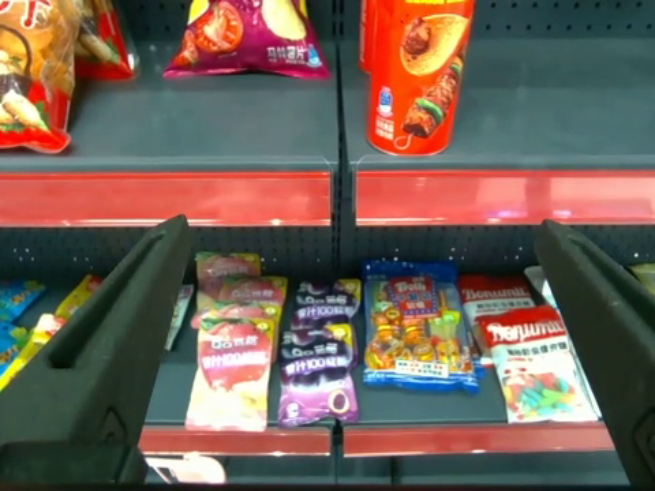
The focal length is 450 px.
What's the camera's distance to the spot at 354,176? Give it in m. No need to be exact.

0.32m.

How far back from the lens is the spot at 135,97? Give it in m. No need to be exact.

0.43m.

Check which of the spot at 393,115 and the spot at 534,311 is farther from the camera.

The spot at 534,311.

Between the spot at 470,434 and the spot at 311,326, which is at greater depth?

The spot at 311,326.

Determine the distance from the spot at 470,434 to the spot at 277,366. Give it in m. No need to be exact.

0.29m.

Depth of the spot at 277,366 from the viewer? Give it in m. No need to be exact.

0.66m.

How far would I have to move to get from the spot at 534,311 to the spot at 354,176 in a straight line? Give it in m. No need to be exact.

0.50m.

